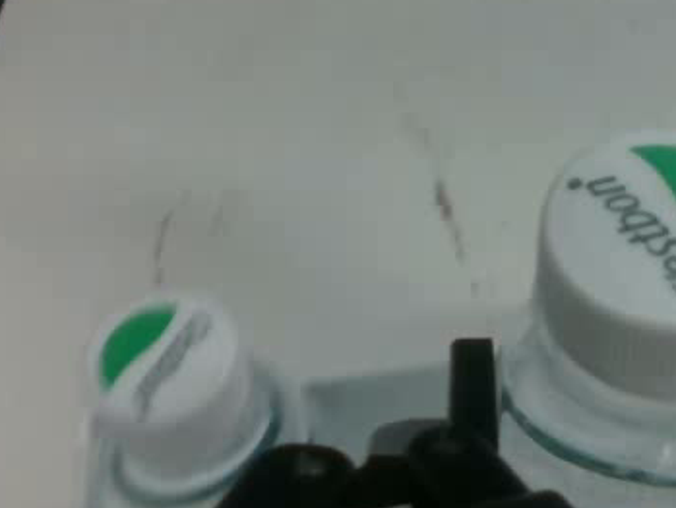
How much distance separates the camera from the spot at pixel x=547, y=342, in centimetres?
=> Roughly 15.2 centimeters
How much distance separates the camera from the spot at pixel x=86, y=61, in centimetres?
=> Roughly 54.5 centimeters
How much distance separates the camera from the spot at pixel x=307, y=99, in centimetres?
=> Roughly 51.6 centimeters
How much distance separates the camera from the spot at pixel x=155, y=158, in centimetres?
=> Roughly 50.9 centimeters
How much distance separates the camera from the spot at pixel x=295, y=53, in centimetres?
=> Roughly 53.1 centimeters
How much distance separates the camera from the spot at pixel x=483, y=101, in centimetres?
=> Roughly 50.3 centimeters
Is the spot at pixel x=655, y=55 at less than 70 centimeters from the camera? Reply YES or NO.
=> YES
